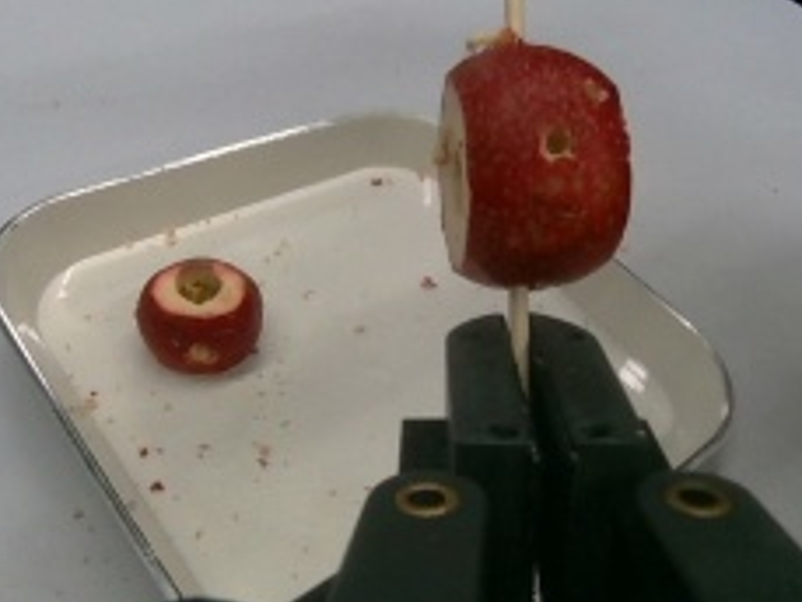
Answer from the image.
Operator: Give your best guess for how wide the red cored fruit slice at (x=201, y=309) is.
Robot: 0.028 m
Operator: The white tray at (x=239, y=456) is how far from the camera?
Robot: 0.174 m
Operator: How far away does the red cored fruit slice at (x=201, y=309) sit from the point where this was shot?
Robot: 0.177 m
